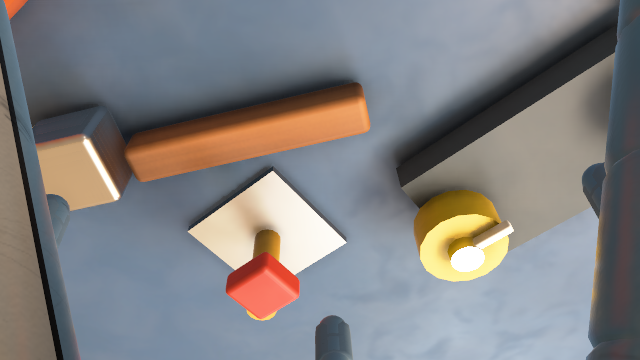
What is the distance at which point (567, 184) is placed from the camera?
29.9 centimetres

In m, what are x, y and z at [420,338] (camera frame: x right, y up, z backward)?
(0.074, -0.117, -0.402)

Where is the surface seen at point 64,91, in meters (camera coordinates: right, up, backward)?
(-0.135, 0.047, -0.286)

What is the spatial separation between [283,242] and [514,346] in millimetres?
202

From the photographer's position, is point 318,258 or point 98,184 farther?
point 318,258

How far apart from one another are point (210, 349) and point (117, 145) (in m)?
0.185

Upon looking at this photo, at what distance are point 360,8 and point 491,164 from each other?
0.352 feet

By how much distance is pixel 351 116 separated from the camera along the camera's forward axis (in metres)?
0.273

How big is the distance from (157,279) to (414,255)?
17.2 centimetres

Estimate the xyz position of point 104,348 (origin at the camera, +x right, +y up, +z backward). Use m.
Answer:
(-0.159, -0.124, -0.400)

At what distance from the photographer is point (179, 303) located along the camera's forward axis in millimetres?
376

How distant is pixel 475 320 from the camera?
0.392 meters

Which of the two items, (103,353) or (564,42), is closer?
(564,42)

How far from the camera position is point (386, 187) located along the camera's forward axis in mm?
325

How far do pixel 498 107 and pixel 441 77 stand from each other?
34 millimetres

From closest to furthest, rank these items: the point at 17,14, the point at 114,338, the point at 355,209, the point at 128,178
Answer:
1. the point at 17,14
2. the point at 128,178
3. the point at 355,209
4. the point at 114,338

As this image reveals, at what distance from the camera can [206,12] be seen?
0.868 feet

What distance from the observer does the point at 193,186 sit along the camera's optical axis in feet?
1.055

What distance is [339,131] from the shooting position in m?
0.278

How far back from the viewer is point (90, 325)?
0.386m

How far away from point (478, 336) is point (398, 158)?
172 mm

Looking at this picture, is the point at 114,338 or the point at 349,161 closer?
the point at 349,161

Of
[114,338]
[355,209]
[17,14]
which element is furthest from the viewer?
[114,338]
